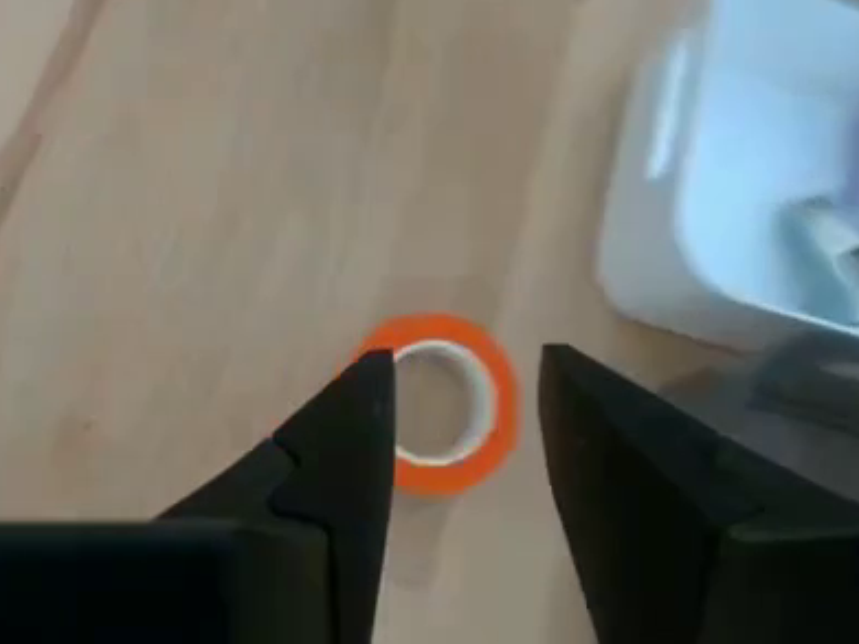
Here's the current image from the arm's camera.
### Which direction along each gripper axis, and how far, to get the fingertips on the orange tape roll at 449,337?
0.3 in to the right, 2.3 in down and 4.9 in forward

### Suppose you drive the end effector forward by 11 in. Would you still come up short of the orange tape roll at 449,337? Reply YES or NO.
NO

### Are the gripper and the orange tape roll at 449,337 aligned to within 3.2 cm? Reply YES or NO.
NO

